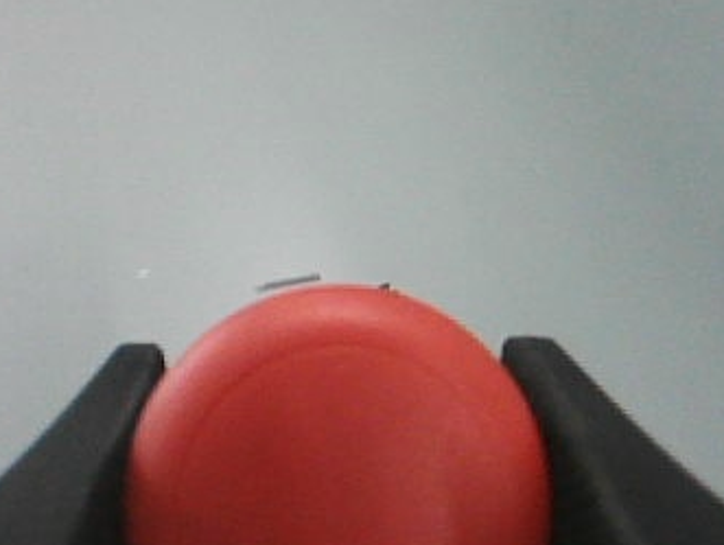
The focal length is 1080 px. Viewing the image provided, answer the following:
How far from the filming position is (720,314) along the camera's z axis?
1507mm

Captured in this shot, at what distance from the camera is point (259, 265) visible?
1599 mm

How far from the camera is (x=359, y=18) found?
1.983 meters

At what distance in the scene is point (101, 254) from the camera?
1625 millimetres

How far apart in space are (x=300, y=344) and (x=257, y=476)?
0.013 metres

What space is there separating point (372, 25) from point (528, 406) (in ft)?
6.308

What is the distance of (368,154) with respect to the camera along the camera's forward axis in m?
1.742

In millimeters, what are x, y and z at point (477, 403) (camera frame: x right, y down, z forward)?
(11, 12, 105)

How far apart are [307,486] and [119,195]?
1.650 m

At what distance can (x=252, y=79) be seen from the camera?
1877 millimetres

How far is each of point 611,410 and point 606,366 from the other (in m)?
1.398

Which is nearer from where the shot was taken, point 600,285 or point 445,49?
point 600,285

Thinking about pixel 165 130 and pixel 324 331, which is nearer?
pixel 324 331

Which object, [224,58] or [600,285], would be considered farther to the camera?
[224,58]

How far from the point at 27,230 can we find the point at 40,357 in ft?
0.802

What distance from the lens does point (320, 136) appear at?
69.70 inches

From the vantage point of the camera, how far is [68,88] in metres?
1.874

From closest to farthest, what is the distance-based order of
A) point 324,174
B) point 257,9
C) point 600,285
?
point 600,285 → point 324,174 → point 257,9

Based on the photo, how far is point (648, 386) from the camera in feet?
4.721

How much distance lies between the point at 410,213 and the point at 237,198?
274mm

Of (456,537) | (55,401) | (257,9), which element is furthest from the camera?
(257,9)

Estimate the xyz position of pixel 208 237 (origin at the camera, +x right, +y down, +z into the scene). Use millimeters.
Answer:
(-233, -53, 1645)

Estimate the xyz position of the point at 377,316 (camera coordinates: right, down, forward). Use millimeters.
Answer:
(2, 4, 108)
